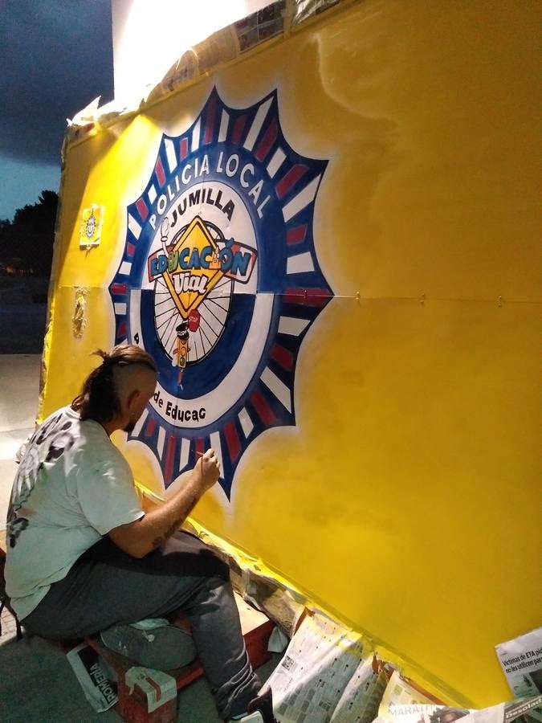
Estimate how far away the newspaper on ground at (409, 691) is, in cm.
139.4
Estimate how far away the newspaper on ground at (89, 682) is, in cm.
164.9
